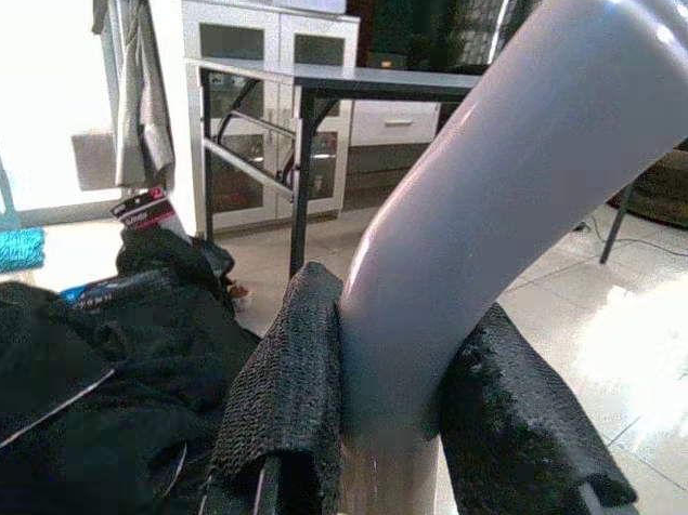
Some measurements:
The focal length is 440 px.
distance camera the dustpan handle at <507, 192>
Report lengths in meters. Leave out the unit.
0.058
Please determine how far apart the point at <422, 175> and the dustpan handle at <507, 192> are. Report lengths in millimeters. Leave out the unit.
12
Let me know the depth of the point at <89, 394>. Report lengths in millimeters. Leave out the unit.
566
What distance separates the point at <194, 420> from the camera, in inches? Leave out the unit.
23.2
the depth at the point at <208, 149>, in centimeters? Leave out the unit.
123.8
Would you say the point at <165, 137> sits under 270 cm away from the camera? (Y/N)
Y
